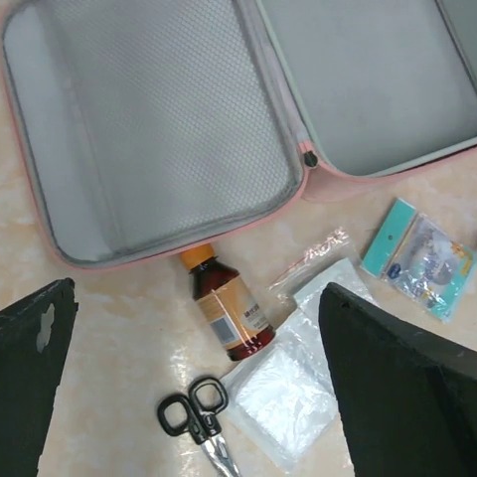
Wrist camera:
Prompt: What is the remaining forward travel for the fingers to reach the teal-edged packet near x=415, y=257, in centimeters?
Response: 16cm

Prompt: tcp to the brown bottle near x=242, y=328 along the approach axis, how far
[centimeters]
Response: 8cm

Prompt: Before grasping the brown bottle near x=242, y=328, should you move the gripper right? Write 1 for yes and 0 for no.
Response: 1

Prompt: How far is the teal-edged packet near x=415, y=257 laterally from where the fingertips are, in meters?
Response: right: 0.21m

